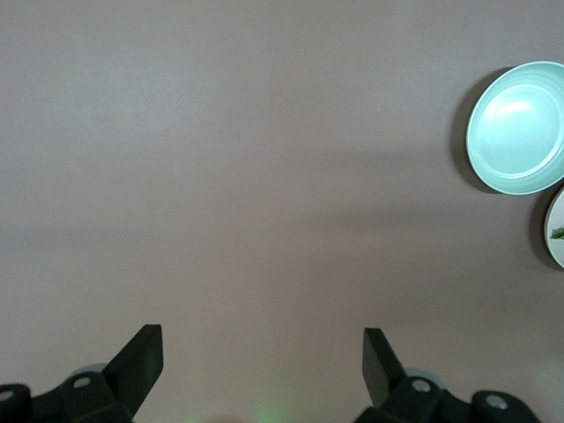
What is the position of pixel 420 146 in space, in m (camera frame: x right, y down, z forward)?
(0.216, -0.109, 0.541)

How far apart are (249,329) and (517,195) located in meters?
0.514

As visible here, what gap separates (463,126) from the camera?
0.536 m

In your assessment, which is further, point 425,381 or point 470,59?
point 470,59

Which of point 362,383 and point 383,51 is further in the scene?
point 362,383

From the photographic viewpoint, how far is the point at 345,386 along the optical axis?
2.128 feet

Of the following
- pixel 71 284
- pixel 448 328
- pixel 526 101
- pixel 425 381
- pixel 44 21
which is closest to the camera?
pixel 425 381

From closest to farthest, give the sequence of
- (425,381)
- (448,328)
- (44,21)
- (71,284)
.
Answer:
(425,381)
(44,21)
(71,284)
(448,328)

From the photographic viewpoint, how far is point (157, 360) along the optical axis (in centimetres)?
14.7

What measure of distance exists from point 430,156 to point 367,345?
0.473 meters

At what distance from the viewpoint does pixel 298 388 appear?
2.112ft

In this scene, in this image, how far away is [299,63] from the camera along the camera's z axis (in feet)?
1.635

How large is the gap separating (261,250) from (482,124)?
15.86 inches

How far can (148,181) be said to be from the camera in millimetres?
531

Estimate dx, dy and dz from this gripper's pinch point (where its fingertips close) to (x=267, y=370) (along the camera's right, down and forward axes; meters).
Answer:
(-0.022, 0.225, 0.466)

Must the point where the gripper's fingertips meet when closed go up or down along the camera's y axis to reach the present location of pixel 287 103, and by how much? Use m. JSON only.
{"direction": "up", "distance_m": 0.230}

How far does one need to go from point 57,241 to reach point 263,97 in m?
0.402

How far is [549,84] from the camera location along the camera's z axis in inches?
20.33

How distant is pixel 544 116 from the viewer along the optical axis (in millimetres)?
533

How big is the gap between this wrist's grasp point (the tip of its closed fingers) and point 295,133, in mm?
407

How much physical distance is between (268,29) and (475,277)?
537 millimetres

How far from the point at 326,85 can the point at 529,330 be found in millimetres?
590

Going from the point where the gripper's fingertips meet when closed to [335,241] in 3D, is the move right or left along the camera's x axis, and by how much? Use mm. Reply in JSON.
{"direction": "right", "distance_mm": 95}

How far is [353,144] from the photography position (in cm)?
53.4

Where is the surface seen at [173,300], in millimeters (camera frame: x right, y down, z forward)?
(-191, 145, 583)

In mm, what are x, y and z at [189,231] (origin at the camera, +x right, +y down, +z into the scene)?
(-154, 26, 555)
